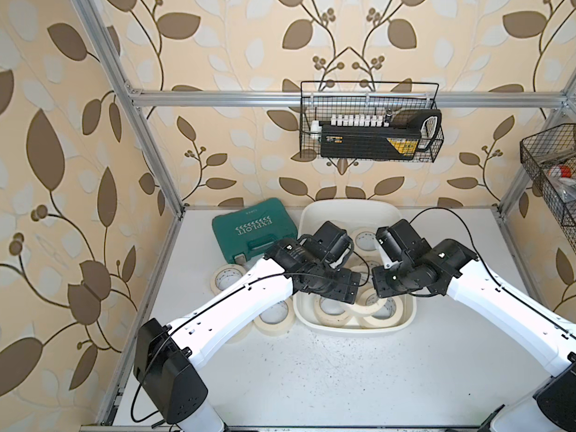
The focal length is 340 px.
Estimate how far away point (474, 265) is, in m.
0.530
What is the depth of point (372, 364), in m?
0.880
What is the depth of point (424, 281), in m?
0.554
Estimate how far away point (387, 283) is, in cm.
70.3
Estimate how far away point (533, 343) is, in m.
0.461
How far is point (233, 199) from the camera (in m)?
1.240
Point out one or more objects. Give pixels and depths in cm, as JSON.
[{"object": "black yellow box", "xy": [410, 134], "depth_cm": 84.9}, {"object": "green tool case", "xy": [235, 233], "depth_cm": 110.6}]
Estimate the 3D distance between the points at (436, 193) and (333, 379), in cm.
73.7
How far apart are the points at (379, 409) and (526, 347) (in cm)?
45.0
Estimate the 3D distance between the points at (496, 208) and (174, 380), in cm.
121.7
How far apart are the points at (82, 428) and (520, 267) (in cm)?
127.7
